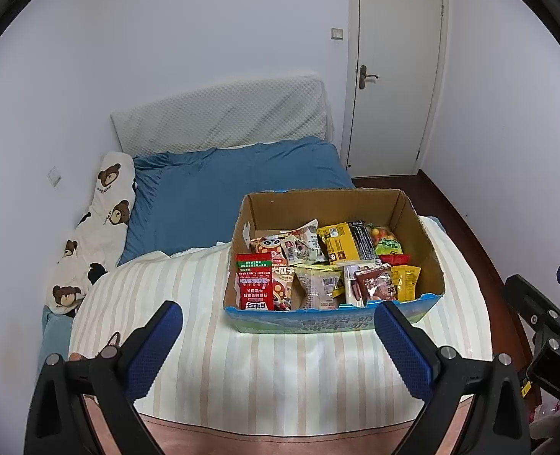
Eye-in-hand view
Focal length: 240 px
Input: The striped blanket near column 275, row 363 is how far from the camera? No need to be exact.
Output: 33 cm
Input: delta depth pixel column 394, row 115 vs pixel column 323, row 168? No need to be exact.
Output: 33 cm
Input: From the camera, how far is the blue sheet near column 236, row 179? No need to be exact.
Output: 126 cm
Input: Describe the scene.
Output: An open cardboard box full of colourful packets sits on a striped cloth in a small room with pale walls. Behind it are blue bedding and a pillow with a bear print, and a closed door stands at the back. Dark gripper parts are visible along the bottom and right edges.
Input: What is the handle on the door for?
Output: It is used to open and close the door.
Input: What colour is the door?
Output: The door is white.
